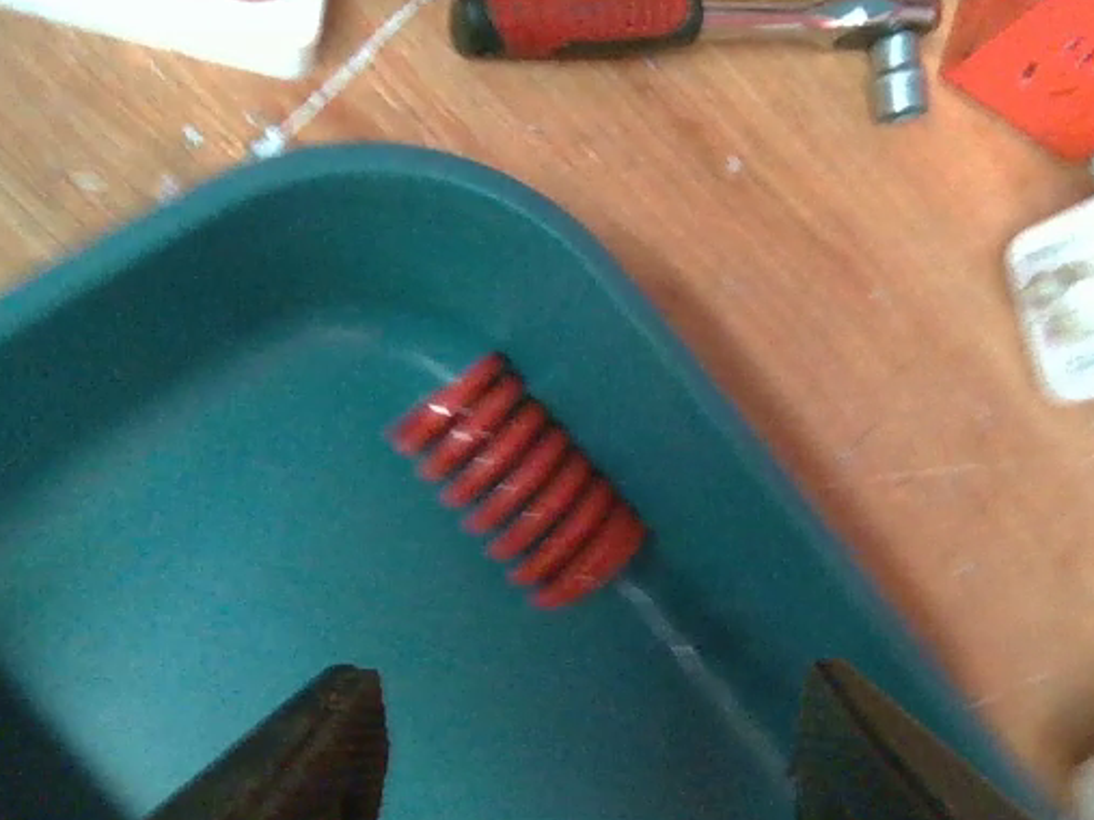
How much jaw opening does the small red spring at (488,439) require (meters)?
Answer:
about 0.029 meters
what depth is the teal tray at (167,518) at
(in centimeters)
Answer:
about 17.0 centimeters
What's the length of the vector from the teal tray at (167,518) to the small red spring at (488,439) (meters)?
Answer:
about 0.068 meters
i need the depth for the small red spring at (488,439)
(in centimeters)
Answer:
about 17.3 centimeters
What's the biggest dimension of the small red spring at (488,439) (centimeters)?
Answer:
about 5.1 centimeters
